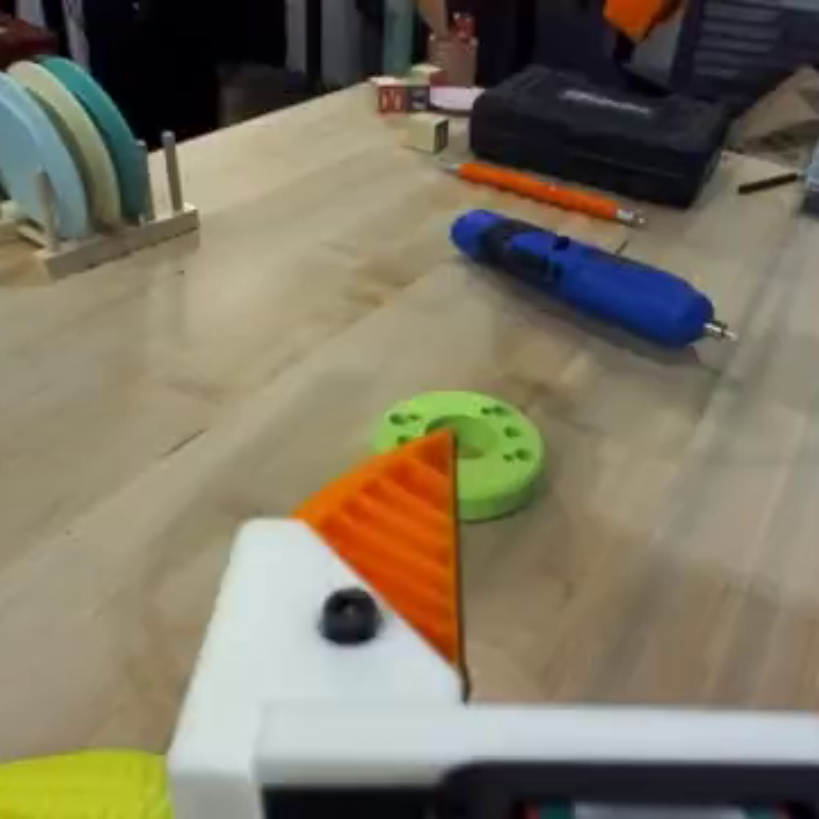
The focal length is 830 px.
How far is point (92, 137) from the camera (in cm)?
53.5
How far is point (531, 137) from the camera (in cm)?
79.0
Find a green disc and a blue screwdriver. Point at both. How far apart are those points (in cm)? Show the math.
Green disc: at (499, 442), depth ~ 43.1 cm
Blue screwdriver: at (615, 287), depth ~ 55.6 cm
Offset across the image ~ 13.0 cm
Depth offset = 55.6 - 43.1 = 12.5 cm
Total distance = sqrt(offset across the image**2 + depth offset**2) = sqrt(13.0**2 + 12.5**2) = 18.0 cm
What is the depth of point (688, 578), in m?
0.39
